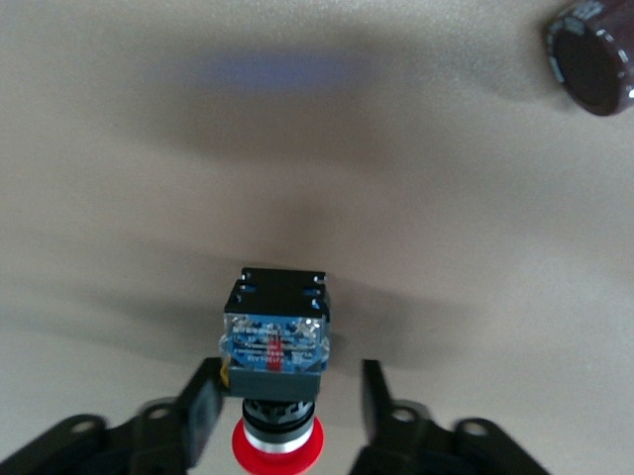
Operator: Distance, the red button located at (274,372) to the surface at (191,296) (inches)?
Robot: 2 in
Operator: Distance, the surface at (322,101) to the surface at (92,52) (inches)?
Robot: 3 in
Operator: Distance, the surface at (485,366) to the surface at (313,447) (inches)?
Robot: 3 in
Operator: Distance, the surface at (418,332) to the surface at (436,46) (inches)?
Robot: 4 in
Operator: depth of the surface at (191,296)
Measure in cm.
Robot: 15 cm
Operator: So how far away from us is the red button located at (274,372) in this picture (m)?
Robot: 0.13 m
